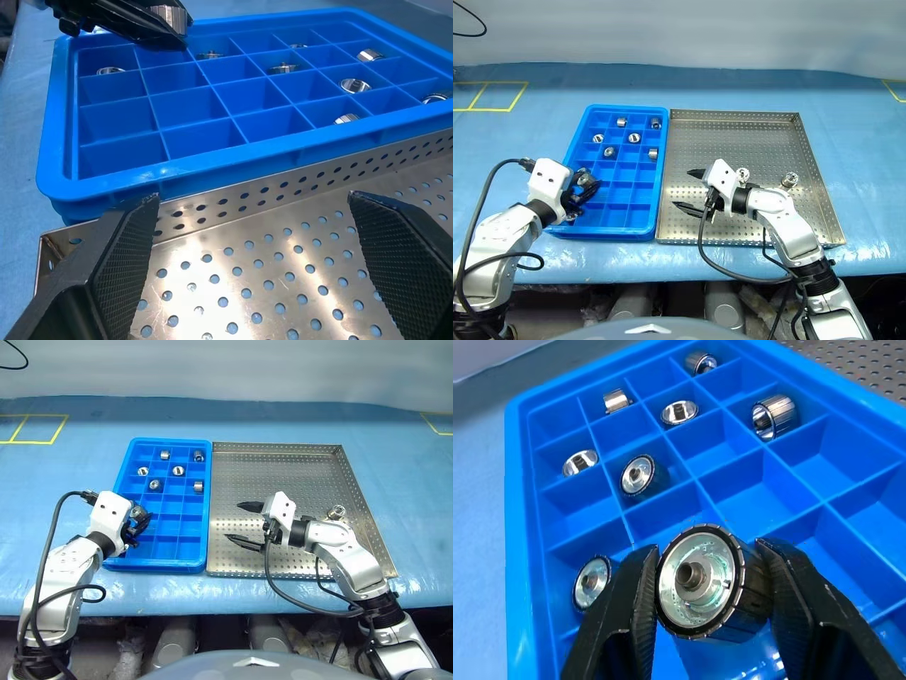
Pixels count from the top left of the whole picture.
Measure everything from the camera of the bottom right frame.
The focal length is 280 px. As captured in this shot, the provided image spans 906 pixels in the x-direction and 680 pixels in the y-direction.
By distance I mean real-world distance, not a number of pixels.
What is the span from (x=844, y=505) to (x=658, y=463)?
124mm

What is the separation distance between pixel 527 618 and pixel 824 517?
6.30 inches

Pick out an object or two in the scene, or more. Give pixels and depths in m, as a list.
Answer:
- metal roller [697, 581]: 0.090 m

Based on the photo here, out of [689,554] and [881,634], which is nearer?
[689,554]

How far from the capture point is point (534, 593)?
5.41 inches

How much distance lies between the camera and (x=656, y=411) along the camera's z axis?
0.251 m

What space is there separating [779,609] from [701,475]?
0.115 m

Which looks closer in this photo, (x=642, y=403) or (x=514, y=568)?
(x=514, y=568)

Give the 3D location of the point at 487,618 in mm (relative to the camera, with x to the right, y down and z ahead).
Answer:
(-137, 74, 198)

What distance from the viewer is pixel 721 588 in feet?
0.284

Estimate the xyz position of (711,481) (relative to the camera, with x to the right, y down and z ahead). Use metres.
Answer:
(0.022, -0.022, 0.187)

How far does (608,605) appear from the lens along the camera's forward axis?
7.0cm

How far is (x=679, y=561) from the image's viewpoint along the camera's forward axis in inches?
4.01

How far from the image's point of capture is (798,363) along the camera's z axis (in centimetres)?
20.4

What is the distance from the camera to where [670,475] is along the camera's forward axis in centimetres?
21.9

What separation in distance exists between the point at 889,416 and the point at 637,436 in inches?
7.40

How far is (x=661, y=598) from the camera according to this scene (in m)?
0.096

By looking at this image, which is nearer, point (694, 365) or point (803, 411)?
point (803, 411)
